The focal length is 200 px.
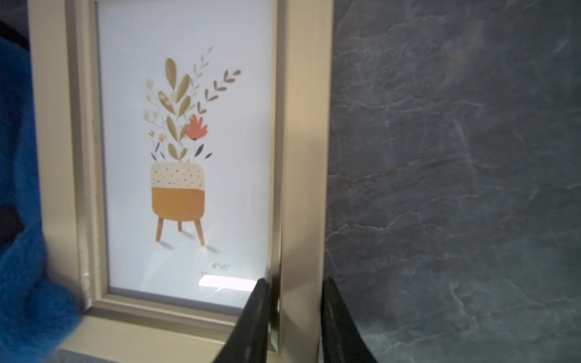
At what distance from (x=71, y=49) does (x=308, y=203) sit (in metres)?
0.141

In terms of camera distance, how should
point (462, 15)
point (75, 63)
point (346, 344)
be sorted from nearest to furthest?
point (346, 344), point (462, 15), point (75, 63)

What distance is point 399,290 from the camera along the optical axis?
94 mm

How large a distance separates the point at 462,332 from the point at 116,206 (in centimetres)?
18.0

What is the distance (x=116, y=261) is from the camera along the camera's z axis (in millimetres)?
116

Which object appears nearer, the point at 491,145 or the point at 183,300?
the point at 491,145

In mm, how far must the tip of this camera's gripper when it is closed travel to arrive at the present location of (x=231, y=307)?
39

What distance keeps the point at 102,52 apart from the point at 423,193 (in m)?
0.173

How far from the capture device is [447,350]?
9.2cm

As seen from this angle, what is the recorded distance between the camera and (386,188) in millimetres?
92

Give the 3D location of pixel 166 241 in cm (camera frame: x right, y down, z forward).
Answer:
(-6.5, 3.1, 10.8)

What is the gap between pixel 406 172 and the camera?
0.295 feet

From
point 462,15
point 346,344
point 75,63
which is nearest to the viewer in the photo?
point 346,344

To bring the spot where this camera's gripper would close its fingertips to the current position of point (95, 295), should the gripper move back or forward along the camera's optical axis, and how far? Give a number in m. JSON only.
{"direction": "forward", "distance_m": 0.021}

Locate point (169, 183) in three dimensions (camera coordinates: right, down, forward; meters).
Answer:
(-0.062, 0.002, 0.105)

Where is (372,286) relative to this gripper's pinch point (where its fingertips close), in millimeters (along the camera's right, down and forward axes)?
(34, -4, 2)

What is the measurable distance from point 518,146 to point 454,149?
0.023 metres

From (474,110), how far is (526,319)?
3.31 inches

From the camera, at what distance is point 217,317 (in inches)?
4.22

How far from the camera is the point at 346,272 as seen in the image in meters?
0.098

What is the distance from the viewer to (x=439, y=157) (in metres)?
0.087

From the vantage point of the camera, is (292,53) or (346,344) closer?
(346,344)

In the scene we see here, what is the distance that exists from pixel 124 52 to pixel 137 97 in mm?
23

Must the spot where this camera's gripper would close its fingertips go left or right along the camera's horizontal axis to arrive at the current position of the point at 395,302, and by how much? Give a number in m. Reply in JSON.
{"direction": "right", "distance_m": 0.045}

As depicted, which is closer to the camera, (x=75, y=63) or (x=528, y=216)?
(x=528, y=216)

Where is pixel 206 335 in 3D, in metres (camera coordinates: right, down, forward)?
(-0.043, 0.075, 0.105)

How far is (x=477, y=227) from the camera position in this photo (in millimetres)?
86
